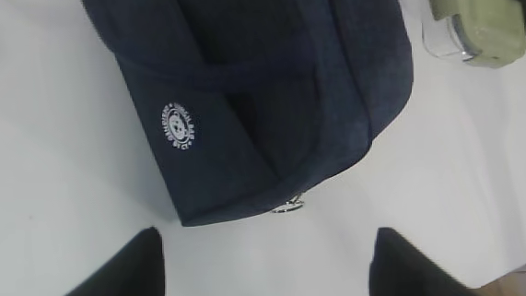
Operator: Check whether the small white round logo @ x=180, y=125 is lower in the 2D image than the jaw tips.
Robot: No
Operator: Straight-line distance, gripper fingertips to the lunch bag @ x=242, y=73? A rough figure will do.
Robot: 0.07 m
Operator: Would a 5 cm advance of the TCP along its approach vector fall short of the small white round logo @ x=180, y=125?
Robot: Yes
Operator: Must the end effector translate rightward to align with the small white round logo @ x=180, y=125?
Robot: No
